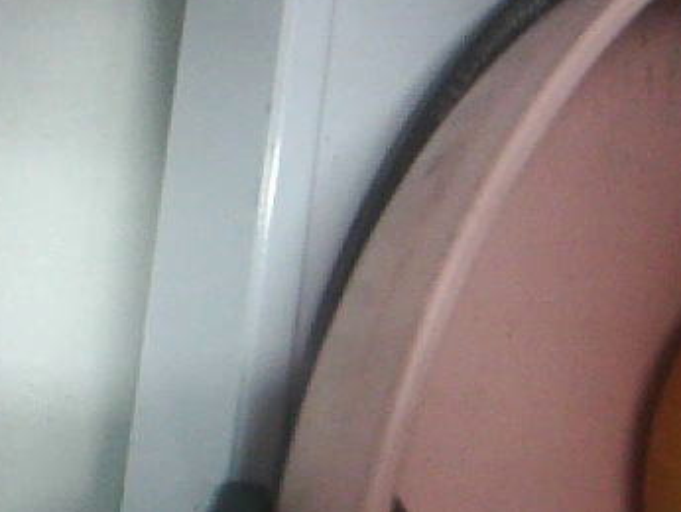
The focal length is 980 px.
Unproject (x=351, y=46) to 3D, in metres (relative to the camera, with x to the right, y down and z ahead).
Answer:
(0.001, -0.029, 0.136)

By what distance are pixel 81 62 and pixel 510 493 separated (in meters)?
0.097

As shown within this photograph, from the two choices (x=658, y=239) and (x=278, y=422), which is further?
(x=658, y=239)

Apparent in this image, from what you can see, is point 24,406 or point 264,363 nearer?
point 264,363

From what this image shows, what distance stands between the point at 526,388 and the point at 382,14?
0.058 m

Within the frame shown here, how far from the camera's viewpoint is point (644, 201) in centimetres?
16.1

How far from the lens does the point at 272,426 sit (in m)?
0.121

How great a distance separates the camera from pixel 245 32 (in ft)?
0.423

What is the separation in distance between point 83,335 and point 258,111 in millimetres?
57

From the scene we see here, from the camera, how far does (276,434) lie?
0.396 feet

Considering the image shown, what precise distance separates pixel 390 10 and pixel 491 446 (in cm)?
6.4

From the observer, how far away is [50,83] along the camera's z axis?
0.159 metres

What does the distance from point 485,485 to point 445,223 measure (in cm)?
5.4

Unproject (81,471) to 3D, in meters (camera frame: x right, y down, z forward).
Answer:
(-0.042, 0.035, 0.159)

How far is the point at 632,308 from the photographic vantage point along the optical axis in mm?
161

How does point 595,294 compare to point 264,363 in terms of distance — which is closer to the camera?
point 264,363

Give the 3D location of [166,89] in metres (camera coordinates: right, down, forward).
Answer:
(-0.030, -0.029, 0.171)

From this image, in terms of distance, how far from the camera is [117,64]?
16.6 cm

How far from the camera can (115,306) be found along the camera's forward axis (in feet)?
0.537

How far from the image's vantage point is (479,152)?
106 millimetres

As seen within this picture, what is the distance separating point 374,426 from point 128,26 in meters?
0.099
